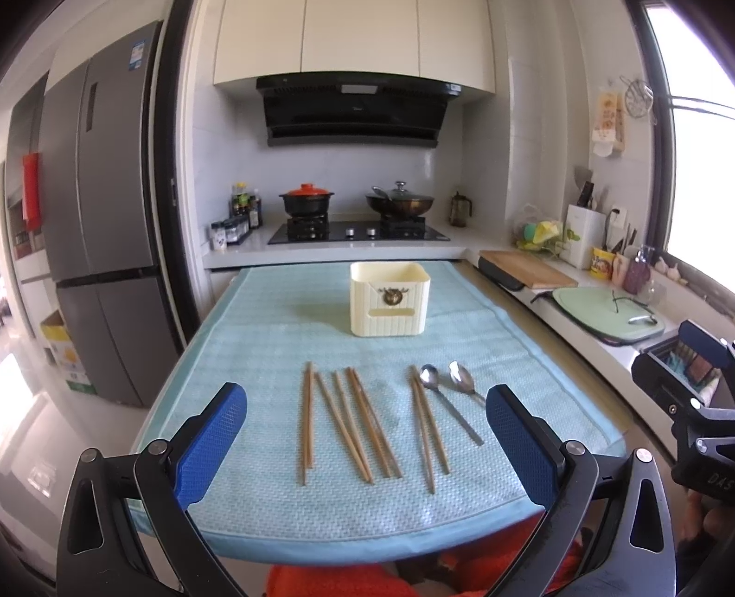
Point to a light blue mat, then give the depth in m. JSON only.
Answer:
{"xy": [274, 331], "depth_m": 0.605}

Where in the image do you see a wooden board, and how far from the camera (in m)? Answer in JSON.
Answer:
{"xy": [529, 269], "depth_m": 0.790}

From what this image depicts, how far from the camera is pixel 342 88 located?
1.00 metres

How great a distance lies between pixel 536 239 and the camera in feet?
3.24

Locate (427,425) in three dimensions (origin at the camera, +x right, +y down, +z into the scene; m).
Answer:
(0.088, 0.184, 0.382)

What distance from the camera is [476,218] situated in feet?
4.51

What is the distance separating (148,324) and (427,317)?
43.11 inches

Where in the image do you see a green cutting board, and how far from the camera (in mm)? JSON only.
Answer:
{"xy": [608, 315], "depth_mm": 527}

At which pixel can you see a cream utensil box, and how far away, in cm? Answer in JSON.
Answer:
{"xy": [390, 299], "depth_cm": 56.1}

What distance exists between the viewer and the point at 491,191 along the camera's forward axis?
1195mm

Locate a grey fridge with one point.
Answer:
(103,229)

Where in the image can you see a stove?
(358, 229)

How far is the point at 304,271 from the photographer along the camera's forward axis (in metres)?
0.94

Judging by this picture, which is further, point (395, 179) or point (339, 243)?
point (395, 179)

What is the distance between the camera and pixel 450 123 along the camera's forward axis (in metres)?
1.35

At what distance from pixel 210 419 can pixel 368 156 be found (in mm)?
1535

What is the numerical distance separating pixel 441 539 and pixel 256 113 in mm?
1716

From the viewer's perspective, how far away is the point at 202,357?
50.1 centimetres

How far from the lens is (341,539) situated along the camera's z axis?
225mm

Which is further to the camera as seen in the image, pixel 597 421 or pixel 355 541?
pixel 597 421

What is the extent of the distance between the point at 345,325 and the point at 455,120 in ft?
4.59

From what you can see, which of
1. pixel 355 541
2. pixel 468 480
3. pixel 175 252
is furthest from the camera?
pixel 175 252

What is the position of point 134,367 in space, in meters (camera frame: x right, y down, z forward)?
(-1.126, 0.326, 1.016)
